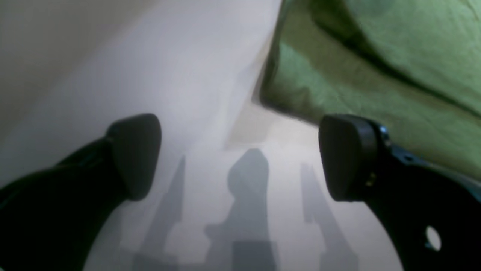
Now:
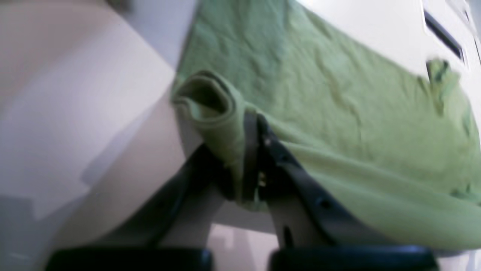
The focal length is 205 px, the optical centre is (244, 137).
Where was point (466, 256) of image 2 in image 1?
out of view
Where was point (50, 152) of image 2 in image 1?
[190, 31]
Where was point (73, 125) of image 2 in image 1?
[205, 9]
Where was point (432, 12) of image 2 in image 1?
out of view
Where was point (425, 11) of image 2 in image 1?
out of view
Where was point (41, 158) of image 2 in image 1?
[184, 36]
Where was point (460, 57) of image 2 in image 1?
out of view
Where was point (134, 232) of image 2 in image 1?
on the gripper
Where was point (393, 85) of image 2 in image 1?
out of view
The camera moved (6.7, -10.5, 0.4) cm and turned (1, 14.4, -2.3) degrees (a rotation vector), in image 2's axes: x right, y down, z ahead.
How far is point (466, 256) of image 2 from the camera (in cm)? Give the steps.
In image 1: out of view, so can't triangulate
Depth: about 31.2 cm
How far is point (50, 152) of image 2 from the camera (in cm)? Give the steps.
In image 1: (190, 31)
Lens distortion: small
Corrected for the turn = (190, 31) rotated by (-1, -14.4, 2.3) degrees = (135, 21)
Disparity in y = 21 - 152 = -131 px
Pixels from centre = 21 - 137 = -116 px
Depth = (focal length * move down - pixels from centre * move ahead) / disparity = (205 * (-10.5) - (-116) * 0.4) / (-131) = (-2152.5 - (-46.4)) / (-131) = -2106.1 / (-131) = 16.1 cm
